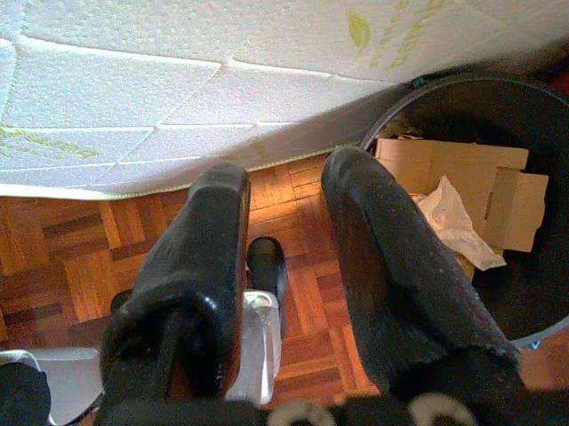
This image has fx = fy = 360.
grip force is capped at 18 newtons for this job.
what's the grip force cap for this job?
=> the grip force is capped at 18 newtons.
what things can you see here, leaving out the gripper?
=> a mattress, a black bin, cardboard, paper and metal chair-like legs
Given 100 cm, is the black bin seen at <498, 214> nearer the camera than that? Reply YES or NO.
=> YES
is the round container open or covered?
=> open at the top
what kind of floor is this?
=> reddish-brown wood parquet
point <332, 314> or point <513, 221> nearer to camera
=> point <513, 221>
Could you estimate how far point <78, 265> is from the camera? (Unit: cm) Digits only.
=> 71.6
